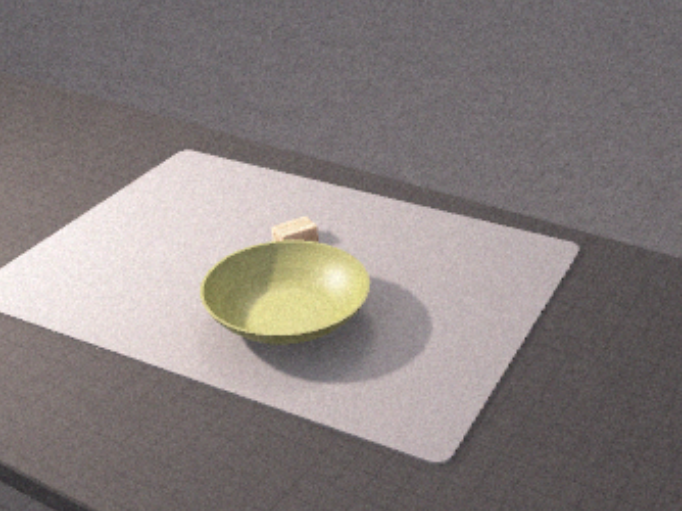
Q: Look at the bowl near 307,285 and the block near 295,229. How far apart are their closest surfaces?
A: Around 0.04 m
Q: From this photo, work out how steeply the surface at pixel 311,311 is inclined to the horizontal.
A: Around 0°
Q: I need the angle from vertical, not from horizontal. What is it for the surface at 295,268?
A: Around 49°
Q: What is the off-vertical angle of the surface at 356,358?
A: Around 90°
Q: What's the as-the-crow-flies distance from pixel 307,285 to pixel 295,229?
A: Around 0.09 m
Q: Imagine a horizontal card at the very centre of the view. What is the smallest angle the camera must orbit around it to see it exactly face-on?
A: Around 58°
